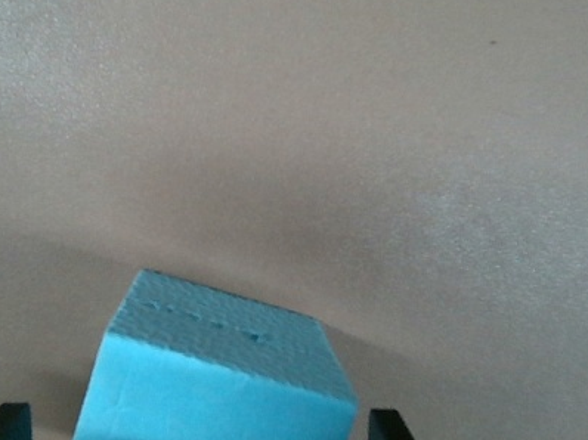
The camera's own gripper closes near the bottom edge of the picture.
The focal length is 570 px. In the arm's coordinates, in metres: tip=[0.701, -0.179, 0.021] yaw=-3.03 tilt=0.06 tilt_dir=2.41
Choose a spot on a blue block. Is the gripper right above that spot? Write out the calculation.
Blue block: at (220, 408)
Spot straight below the gripper: (200, 438)
Offset right in the picture ≈ 0.006 m
Offset up in the picture ≈ 0.026 m
Picture right, in the arm's axes = (cos(yaw), sin(yaw)) = (cos(-3.03), sin(-3.03)) = (-0.994, -0.111)
Picture up, in the arm's axes = (-sin(yaw), cos(yaw)) = (0.111, -0.994)
Move = offset right × picture right + offset up × picture up = 0.006 × (-0.994, -0.111) + 0.026 × (0.111, -0.994) = (-0.003, -0.027) m
New position = tip + move = (0.701, -0.179) + (-0.003, -0.027) = (0.698, -0.206) m
Length of the move = √((-0.003)² + (-0.027)²) = 0.027 m
Lined up (within 0.02 m)? 0.027 ≥ 0.02, so no
